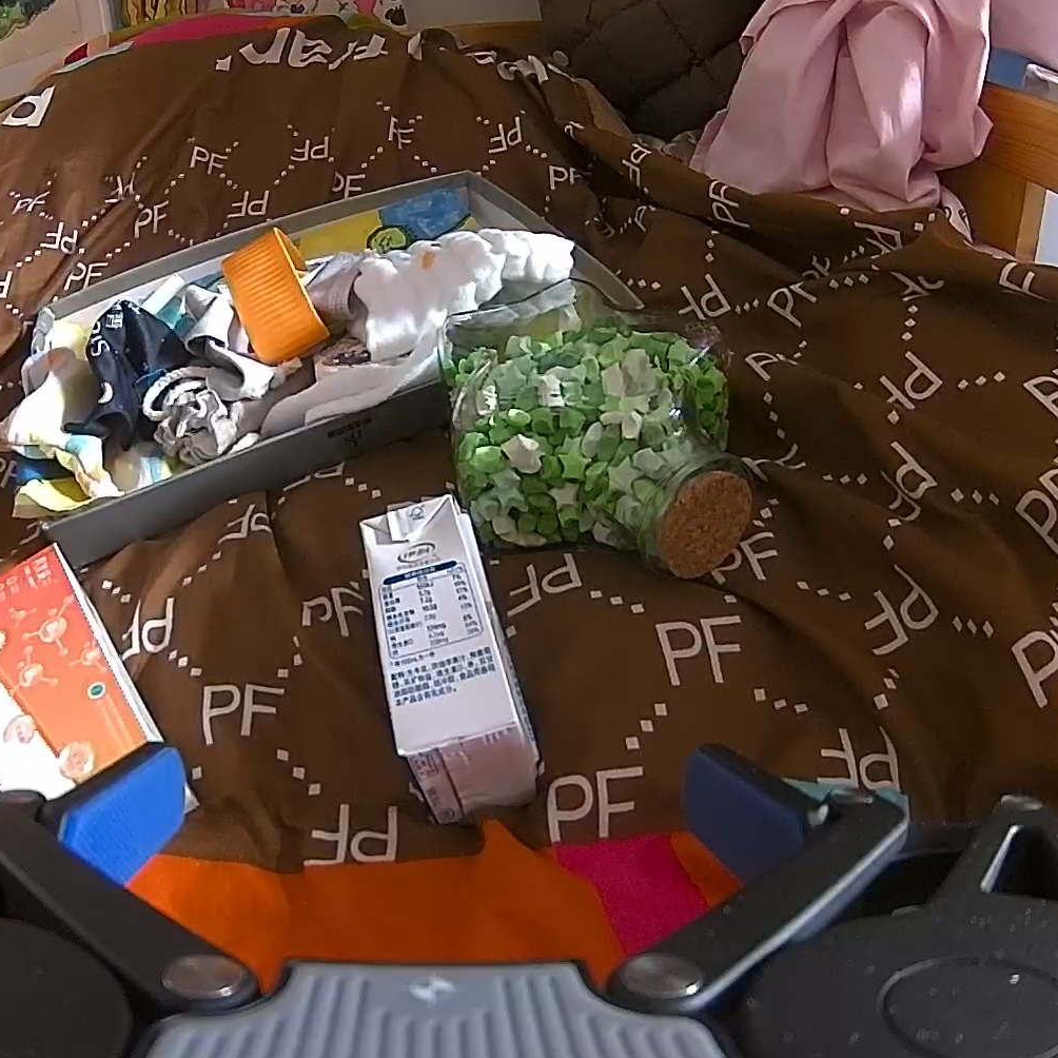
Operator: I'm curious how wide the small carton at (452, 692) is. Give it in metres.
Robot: Roughly 0.041 metres
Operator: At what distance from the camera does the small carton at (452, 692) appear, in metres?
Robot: Roughly 0.247 metres
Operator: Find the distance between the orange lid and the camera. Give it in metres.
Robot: Roughly 0.429 metres
